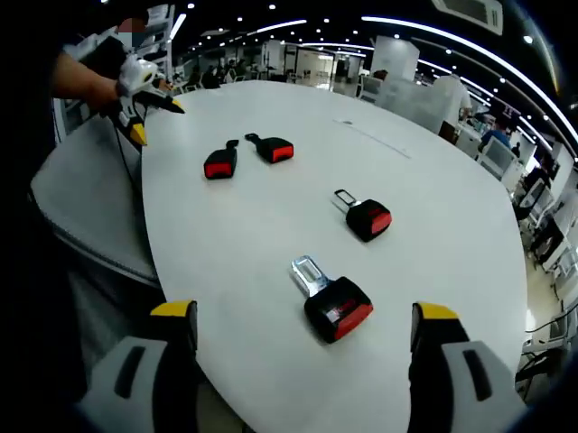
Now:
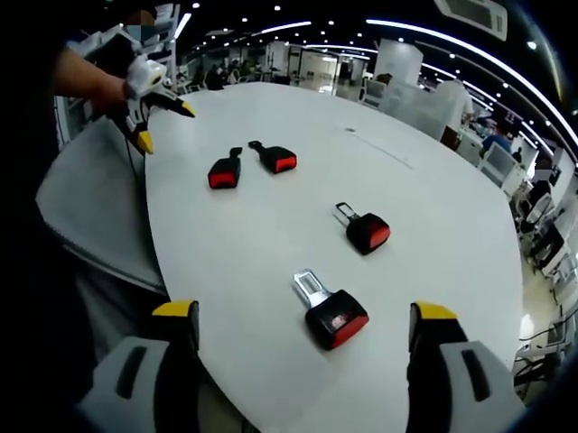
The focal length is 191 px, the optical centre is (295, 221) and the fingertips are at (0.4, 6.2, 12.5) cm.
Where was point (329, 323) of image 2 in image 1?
[330, 313]
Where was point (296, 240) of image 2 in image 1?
[294, 228]
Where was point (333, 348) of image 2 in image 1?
[335, 340]
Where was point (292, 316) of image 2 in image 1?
[291, 306]
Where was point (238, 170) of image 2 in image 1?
[235, 161]
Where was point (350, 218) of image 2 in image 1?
[350, 205]
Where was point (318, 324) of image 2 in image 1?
[318, 314]
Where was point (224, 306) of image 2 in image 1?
[220, 299]
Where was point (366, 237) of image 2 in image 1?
[367, 223]
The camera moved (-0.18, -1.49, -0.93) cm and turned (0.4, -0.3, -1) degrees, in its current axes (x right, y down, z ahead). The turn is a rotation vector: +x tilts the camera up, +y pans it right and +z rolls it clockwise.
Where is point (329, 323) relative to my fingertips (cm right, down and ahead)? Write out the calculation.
Match in image 1: (330, 313)
Lens distortion: too large to triangulate
Estimated depth ≈ 14.9 cm
Right of the camera ≈ 3.0 cm
Down from the camera ≈ 9.0 cm
From the fingertips = (right, down, depth) - fingertips = (3.0, 9.0, 14.9) - (0.4, 6.2, 12.5) = (2.6, 2.8, 2.4) cm
Would closing now pinch that exact spot? no
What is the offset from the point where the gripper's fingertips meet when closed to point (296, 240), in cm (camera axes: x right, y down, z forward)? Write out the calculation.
Match in image 1: (294, 228)
Lens distortion: small
With the camera's turn undone = (294, 228) rotated by (-0.4, 0.3, 1) degrees = (295, 229)
Disparity in y = 229 - 240 = -11 px
Pixels from centre = 229 - 221 = 8 px
Depth = (focal length × move down - pixels from centre × move ahead) / disparity = (191 × (-1.49) - 8 × (-0.93)) / (-11) = (-284.59 - (-7.44)) / (-11) = -277.15 / (-11) = 25.2 cm
Right of the camera = (x - centre x) × depth / focal length = (296 - 295) × 25.2 / 191 = 0.1 cm
Down from the camera = (y - centre y) × depth / focal length = (240 - 221) × 25.2 / 191 = 2.5 cm
From the fingertips = (right, down, depth) - fingertips = (0.1, 2.5, 25.2) - (0.4, 6.2, 12.5) = (-0.3, -3.7, 12.7) cm
Would closing now pinch that exact spot? no
